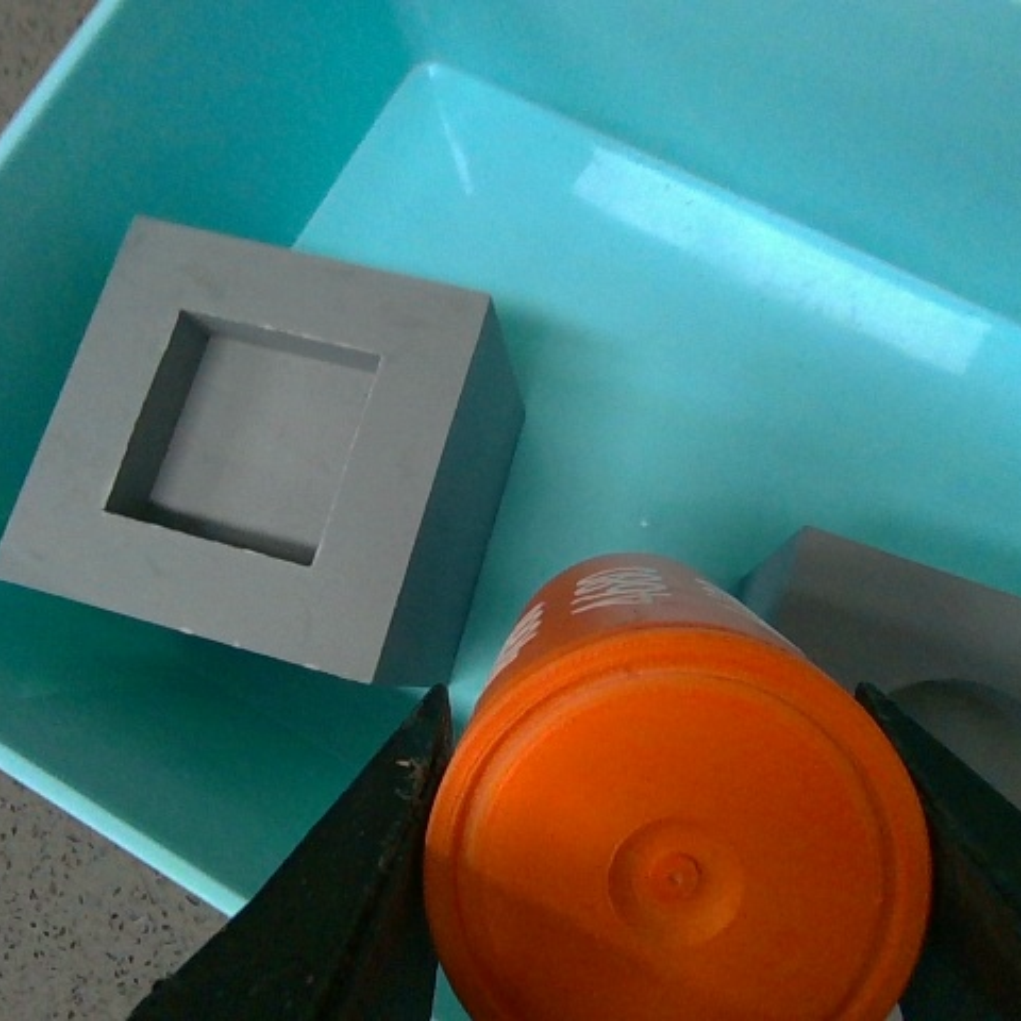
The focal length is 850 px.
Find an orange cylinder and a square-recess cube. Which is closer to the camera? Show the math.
Orange cylinder: at (679, 830), depth: about 7.5 cm
Square-recess cube: at (269, 473), depth: about 19.2 cm
Compare the depths: 7.5 < 19.2
Answer: orange cylinder
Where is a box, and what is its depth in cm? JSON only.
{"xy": [873, 271], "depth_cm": 26.4}
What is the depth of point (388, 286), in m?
0.19
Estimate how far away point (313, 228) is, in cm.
27.9
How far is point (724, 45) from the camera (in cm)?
21.8
